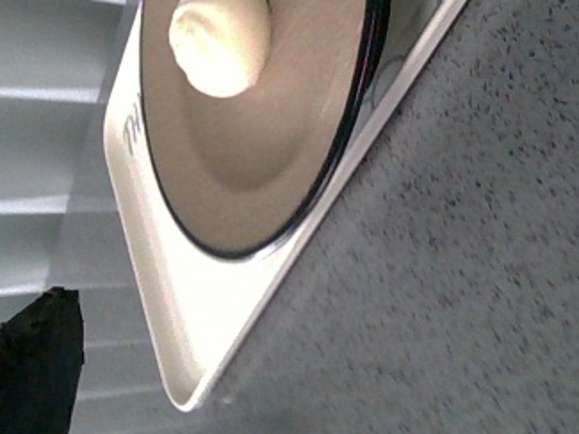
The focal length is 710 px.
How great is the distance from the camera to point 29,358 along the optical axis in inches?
3.31

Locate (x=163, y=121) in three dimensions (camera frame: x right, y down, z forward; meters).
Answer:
(-0.067, -0.051, 0.373)

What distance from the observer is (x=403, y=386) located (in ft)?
0.952

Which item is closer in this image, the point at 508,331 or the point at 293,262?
the point at 508,331

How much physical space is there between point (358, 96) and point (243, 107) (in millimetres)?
116

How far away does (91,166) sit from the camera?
69.9cm

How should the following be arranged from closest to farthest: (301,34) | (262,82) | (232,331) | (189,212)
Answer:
(301,34), (262,82), (189,212), (232,331)

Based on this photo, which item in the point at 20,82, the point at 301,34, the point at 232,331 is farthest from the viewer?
the point at 20,82

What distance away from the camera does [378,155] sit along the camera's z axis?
293 mm

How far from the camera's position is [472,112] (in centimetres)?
24.3

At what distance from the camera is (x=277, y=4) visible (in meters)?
0.301

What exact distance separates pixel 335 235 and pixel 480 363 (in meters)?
0.097

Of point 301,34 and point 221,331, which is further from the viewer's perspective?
point 221,331

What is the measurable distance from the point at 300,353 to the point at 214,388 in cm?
11.8

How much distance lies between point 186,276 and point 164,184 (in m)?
0.135

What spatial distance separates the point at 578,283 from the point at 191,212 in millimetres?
185

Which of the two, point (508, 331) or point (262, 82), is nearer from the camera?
point (508, 331)

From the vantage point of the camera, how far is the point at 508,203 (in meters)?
0.232

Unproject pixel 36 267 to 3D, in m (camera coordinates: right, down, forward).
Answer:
(-0.291, 0.057, 0.825)

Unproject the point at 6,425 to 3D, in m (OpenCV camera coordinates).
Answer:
(-0.031, 0.023, 0.080)

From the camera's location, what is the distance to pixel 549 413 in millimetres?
226

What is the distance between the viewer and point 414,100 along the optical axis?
269mm

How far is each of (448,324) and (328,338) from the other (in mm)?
86
